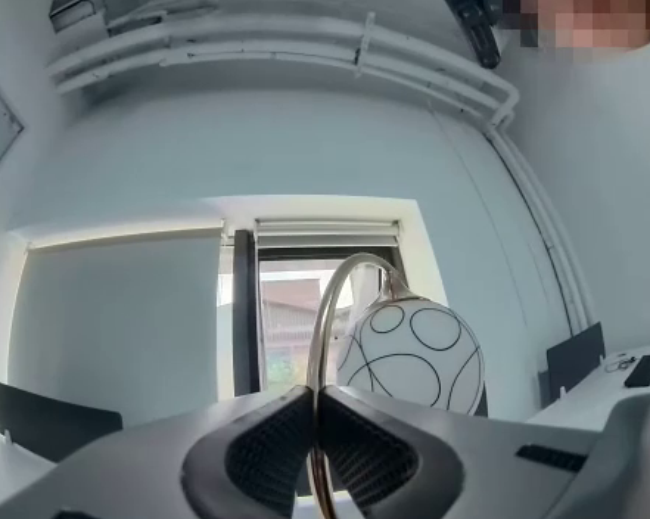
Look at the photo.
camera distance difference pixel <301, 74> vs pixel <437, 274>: 454 mm
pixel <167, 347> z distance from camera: 656 mm
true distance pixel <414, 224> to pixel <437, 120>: 1039 mm
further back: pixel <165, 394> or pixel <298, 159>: pixel <298, 159>
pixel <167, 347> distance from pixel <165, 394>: 171 mm
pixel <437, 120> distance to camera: 1407 mm
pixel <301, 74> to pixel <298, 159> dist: 902 mm
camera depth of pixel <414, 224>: 977 mm
